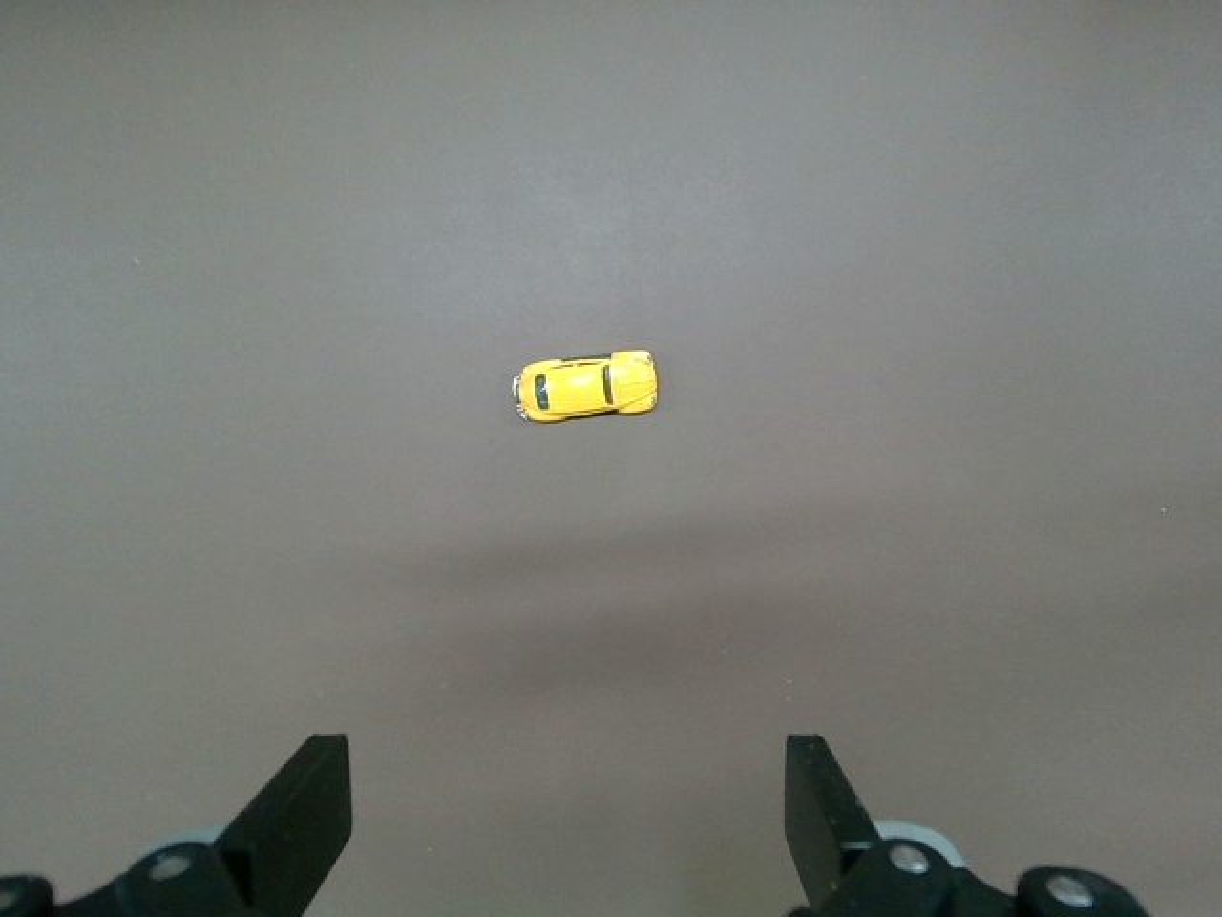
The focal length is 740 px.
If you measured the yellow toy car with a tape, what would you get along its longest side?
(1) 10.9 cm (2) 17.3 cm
1
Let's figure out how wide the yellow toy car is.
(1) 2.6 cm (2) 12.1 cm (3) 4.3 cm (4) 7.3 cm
3
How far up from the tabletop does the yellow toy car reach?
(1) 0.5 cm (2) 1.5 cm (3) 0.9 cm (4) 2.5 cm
4
